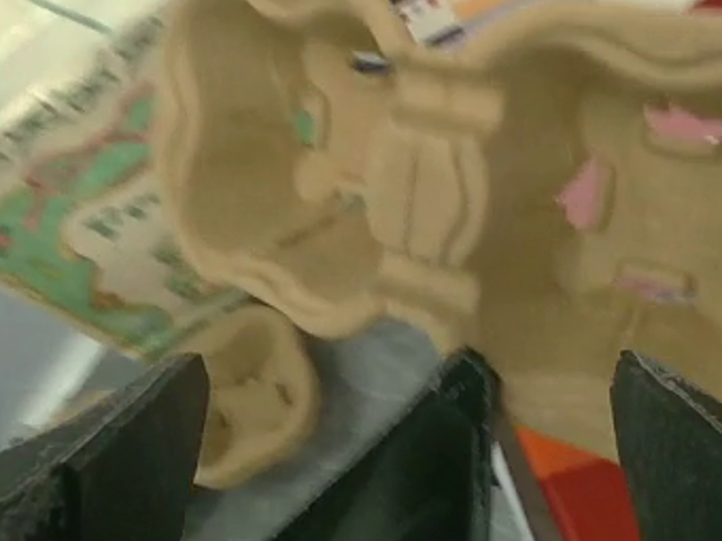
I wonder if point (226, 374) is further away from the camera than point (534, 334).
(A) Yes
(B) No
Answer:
A
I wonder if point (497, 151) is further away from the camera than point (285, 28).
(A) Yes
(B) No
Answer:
B
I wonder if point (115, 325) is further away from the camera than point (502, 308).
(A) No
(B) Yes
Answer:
B
